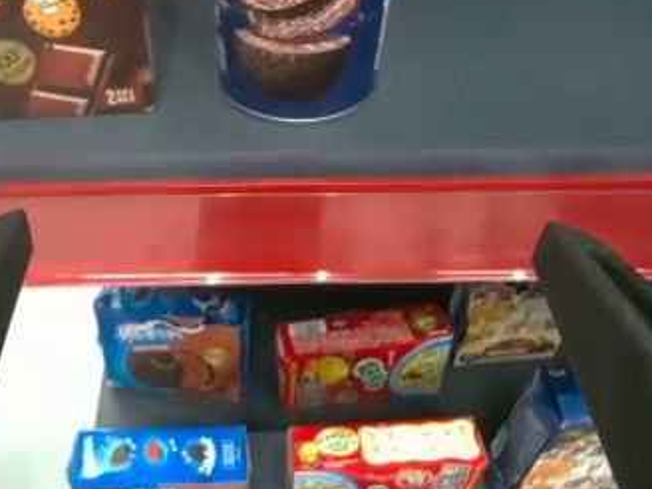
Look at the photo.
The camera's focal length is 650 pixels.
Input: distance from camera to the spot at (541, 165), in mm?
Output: 249 millimeters from the camera.
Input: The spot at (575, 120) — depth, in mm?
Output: The camera is 262 millimeters from the spot at (575, 120).
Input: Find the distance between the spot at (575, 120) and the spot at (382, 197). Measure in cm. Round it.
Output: That's roughly 8 centimeters.
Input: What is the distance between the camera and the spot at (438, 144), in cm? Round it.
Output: The spot at (438, 144) sits about 25 centimeters away.
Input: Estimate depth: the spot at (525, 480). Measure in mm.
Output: 502 millimeters, roughly.
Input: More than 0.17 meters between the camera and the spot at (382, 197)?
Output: yes
